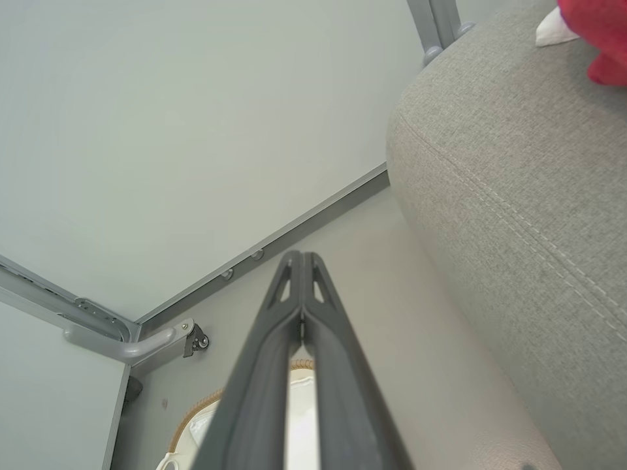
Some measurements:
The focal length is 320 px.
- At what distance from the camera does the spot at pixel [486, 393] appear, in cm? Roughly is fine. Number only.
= 43
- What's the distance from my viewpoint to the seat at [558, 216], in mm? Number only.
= 183
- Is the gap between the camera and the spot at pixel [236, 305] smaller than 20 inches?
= no
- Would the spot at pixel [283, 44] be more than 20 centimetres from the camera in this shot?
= yes
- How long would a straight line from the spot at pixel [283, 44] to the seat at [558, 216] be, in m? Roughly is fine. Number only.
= 0.49
